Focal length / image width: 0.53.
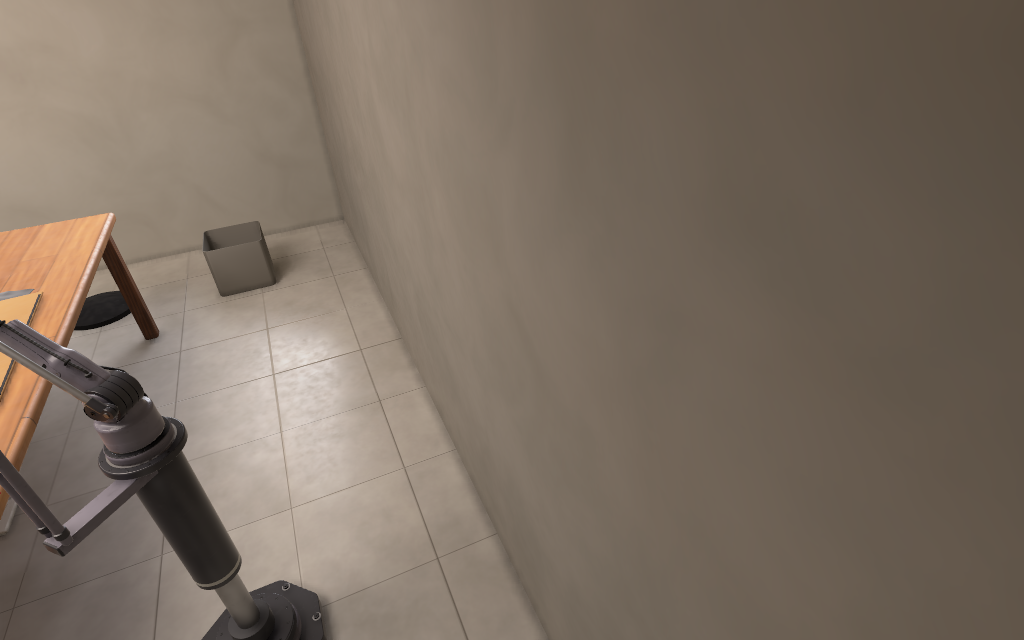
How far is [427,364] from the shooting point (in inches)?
96.29

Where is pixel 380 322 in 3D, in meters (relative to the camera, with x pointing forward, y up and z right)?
(3.167, -0.014, -0.753)

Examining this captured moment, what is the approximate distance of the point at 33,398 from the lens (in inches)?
64.35

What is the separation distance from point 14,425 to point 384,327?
1.736 metres

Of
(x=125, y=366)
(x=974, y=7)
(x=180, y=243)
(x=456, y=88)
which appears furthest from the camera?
(x=180, y=243)

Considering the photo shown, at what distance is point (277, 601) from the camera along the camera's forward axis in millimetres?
1717

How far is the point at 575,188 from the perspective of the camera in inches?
30.26

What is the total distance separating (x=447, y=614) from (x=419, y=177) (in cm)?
136.9

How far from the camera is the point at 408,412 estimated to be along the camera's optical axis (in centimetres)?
254.4

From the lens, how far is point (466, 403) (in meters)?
1.879

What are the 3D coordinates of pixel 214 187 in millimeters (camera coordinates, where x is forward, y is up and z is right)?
(3911, 937, -2104)

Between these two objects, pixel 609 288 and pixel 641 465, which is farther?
pixel 641 465

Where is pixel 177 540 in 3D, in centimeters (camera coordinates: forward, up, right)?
(130.8, -52.1, -79.1)

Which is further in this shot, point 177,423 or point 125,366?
point 125,366

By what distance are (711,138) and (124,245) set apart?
14.576 ft

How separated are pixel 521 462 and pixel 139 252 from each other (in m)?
3.751

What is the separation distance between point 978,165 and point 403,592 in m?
1.919

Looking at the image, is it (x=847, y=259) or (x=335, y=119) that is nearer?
(x=847, y=259)

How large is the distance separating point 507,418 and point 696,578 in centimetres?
74.0

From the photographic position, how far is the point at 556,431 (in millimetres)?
1113

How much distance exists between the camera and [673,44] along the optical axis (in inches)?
20.42

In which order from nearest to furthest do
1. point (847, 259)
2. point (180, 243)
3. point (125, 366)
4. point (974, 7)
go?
point (974, 7) < point (847, 259) < point (125, 366) < point (180, 243)

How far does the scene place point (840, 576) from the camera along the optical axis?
1.658 ft
